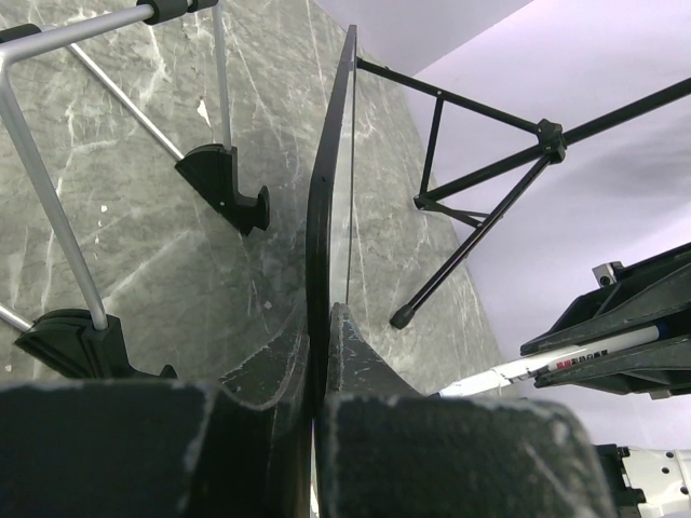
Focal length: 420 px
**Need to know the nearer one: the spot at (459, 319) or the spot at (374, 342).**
the spot at (374, 342)

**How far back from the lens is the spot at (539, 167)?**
0.54 m

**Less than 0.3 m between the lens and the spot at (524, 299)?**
no

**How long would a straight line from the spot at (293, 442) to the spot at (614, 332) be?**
0.20 m

